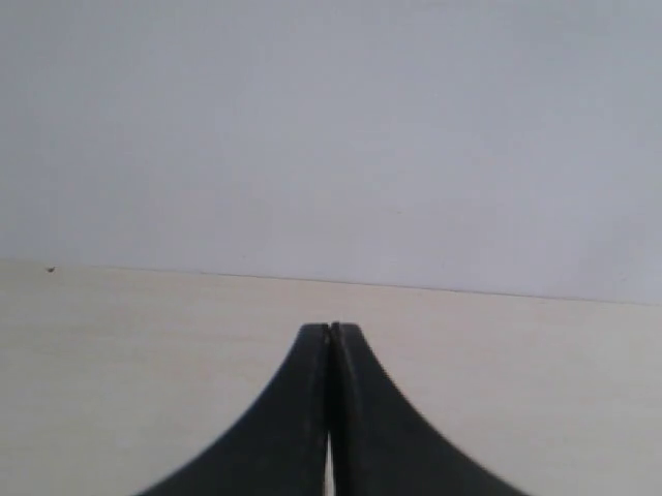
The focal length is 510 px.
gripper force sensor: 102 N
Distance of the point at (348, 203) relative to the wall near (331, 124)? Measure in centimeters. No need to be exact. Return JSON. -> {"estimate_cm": 10}
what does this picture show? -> a dark gripper over a nearly empty pale surface, with a plain light wall behind it.
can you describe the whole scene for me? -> a pale, light wood-toned surface stretches across the lower part of the view, with a plain bluish-white wall behind it. two dark gripper fingers point in from the bottom, meeting near the middle. the surface is mostly bare, apart from a tiny dark speck near its back edge on the left.
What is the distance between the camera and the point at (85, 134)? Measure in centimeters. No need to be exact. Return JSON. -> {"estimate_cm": 52}
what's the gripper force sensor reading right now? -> 102 N
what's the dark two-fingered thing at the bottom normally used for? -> gripping and picking things up
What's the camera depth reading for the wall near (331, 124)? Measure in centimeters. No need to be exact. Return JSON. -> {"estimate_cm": 51}
